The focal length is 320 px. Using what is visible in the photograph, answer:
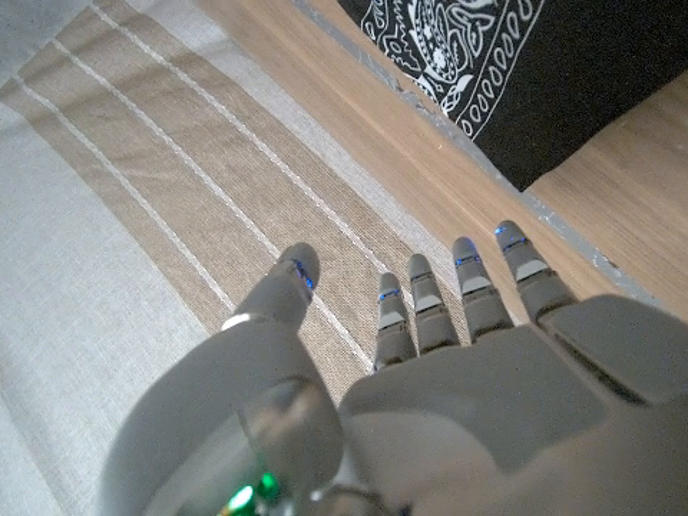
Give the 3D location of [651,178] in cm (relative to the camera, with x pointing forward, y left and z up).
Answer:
(14.0, -14.9, 3.6)

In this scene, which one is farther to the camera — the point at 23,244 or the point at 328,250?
the point at 23,244

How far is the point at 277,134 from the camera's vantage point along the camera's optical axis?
58.7 centimetres

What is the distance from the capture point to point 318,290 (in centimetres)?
51.6

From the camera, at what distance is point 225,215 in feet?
1.894

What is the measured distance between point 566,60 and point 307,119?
1.623 feet

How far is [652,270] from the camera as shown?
17.5 cm

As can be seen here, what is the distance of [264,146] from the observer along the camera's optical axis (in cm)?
58.8

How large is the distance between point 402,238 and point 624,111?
0.378 m

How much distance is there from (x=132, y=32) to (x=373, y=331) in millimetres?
765

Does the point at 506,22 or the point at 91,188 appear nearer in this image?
the point at 506,22

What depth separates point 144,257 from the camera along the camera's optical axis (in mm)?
597

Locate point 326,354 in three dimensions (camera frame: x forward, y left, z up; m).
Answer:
(0.494, 0.025, -0.137)

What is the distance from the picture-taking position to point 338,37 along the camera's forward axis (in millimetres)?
295

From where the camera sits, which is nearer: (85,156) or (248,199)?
(248,199)

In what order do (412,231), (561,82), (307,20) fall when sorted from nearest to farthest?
(561,82) → (307,20) → (412,231)

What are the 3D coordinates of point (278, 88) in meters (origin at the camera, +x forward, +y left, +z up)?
(0.606, 0.115, 0.284)

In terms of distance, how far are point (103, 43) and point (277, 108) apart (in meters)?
0.446

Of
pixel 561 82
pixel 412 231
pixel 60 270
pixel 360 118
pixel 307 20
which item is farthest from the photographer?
pixel 60 270

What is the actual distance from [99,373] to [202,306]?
0.659ft

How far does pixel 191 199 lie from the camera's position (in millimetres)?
598

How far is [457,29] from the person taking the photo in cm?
16.7

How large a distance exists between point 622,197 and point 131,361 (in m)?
0.669
